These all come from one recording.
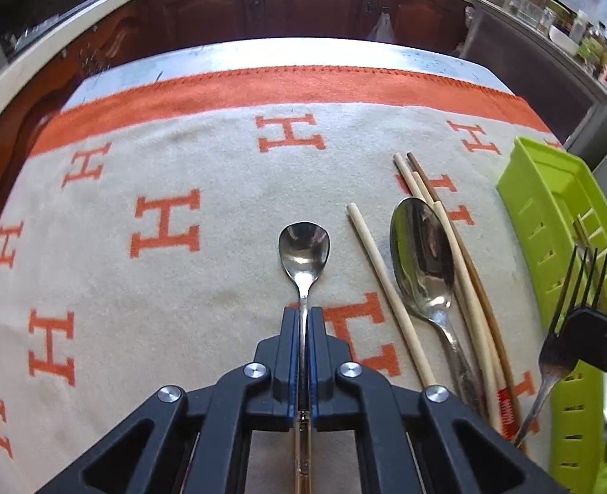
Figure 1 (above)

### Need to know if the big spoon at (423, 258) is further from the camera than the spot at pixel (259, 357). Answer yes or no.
yes

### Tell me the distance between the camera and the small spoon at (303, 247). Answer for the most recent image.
Maybe 0.14 m.

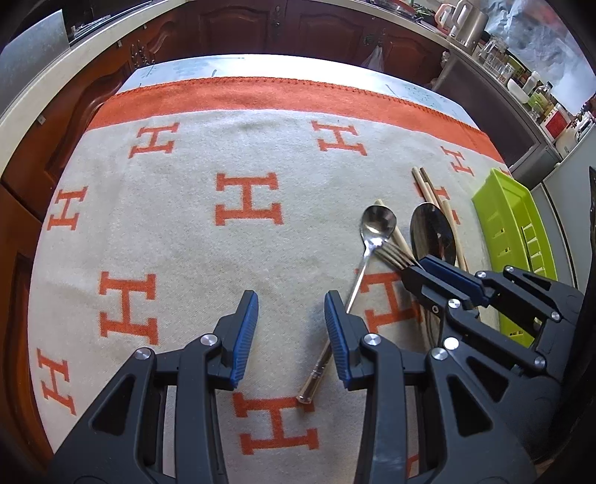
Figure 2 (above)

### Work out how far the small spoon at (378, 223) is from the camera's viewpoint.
Somewhere near 0.16 m.

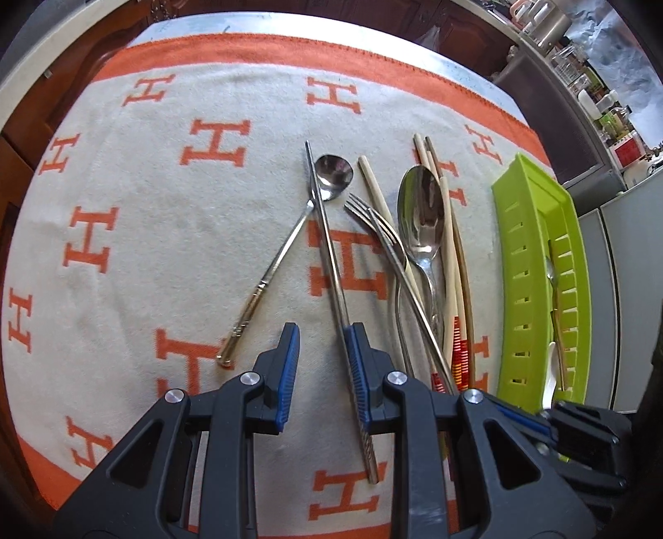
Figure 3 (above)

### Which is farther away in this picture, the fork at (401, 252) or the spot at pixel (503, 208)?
the spot at pixel (503, 208)

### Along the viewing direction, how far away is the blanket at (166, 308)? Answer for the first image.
0.13 m, roughly.

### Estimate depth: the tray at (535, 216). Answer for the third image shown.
Depth: 0.14 m.

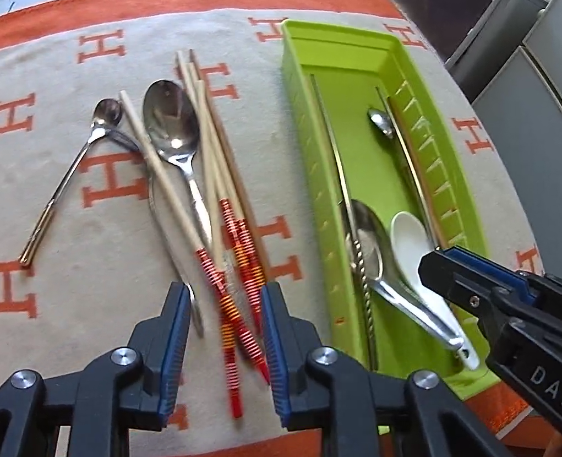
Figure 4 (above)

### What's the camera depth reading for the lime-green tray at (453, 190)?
It's roughly 0.23 m from the lens.

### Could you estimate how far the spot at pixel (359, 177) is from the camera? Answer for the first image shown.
I'd say 0.18 m.

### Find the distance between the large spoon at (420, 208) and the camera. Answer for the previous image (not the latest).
It's 0.15 m away.

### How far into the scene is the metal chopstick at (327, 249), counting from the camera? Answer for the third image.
It's roughly 0.15 m from the lens.

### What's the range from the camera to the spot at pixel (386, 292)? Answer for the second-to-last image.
Looks like 0.15 m.

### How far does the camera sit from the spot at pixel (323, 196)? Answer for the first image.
0.17 m or so.

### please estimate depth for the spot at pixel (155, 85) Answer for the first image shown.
That's 0.23 m.

